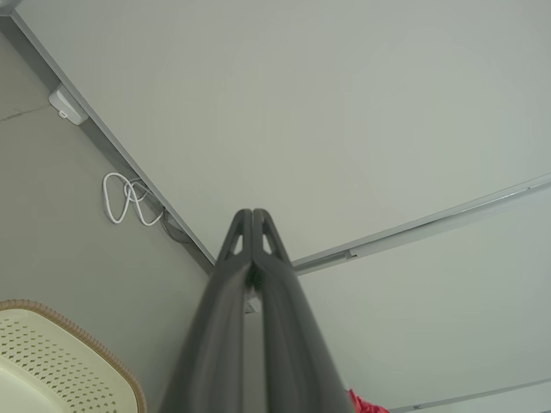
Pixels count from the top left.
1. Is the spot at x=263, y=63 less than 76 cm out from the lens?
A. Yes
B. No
A
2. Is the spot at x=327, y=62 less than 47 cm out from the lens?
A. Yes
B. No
B
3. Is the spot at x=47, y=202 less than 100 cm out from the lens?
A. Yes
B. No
A
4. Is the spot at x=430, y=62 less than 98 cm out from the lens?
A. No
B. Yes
B
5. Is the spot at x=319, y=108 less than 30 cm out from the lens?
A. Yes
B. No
B
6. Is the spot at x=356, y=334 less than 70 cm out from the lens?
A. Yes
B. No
B
